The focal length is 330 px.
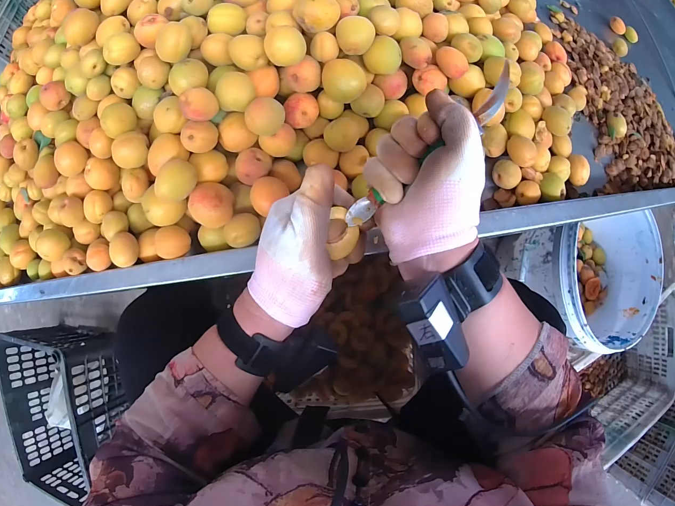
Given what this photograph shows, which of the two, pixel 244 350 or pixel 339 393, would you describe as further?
pixel 339 393

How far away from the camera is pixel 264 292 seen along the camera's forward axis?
9.32 inches

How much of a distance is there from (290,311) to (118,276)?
0.754 ft

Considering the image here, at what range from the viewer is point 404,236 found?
225mm

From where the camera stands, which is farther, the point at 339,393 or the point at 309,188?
the point at 339,393

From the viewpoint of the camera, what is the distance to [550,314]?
1.042 feet

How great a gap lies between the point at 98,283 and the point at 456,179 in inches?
15.35

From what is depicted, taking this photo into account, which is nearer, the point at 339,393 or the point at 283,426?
the point at 283,426

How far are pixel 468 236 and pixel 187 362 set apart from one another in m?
0.241

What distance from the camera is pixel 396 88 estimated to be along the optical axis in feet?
1.127

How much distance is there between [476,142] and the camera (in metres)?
0.207

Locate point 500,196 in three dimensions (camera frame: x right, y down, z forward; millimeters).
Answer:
(203, -68, 368)

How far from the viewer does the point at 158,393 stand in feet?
0.774

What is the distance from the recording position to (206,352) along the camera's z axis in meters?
0.244

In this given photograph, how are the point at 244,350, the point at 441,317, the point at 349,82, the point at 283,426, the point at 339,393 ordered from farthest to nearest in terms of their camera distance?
the point at 339,393 > the point at 283,426 > the point at 349,82 > the point at 244,350 > the point at 441,317

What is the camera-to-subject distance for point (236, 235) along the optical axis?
0.311 meters

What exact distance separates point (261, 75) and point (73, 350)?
673 millimetres

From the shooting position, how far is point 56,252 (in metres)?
0.305

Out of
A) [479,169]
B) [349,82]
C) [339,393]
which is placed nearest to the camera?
[479,169]

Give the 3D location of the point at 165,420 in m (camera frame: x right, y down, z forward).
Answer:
(-0.139, 0.142, 0.222)

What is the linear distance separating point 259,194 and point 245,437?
0.789ft

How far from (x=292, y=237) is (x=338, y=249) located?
1.65 inches

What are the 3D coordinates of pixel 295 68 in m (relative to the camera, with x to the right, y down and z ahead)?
(-0.037, -0.189, 0.299)
